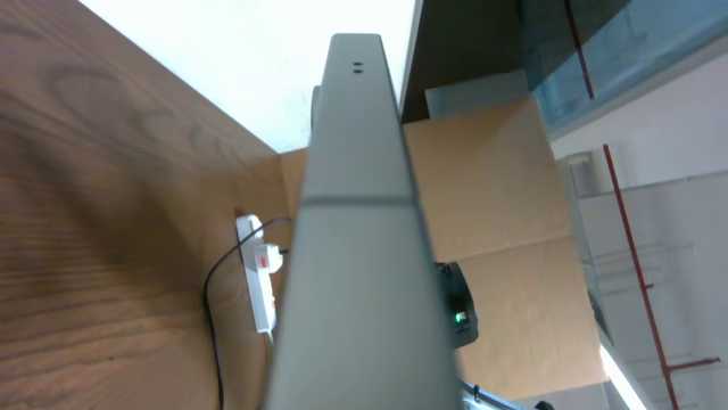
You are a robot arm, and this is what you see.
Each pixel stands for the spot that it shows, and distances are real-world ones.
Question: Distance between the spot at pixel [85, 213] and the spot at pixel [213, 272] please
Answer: 0.24 m

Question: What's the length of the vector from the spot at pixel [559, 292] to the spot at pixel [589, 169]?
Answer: 2.95 m

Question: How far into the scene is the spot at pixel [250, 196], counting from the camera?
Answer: 0.79 m

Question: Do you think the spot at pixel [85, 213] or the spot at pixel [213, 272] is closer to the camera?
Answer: the spot at pixel [85, 213]

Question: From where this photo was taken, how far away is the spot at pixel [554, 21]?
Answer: 2.86 m

